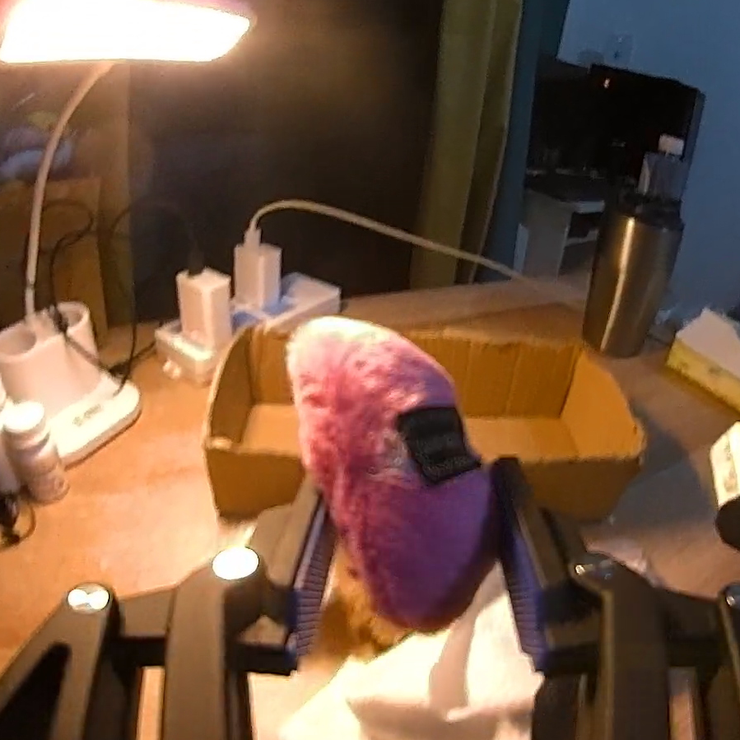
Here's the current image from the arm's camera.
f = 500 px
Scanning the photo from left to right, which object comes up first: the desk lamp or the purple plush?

the desk lamp

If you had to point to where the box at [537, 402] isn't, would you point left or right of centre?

left

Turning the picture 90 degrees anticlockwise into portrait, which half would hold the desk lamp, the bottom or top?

bottom

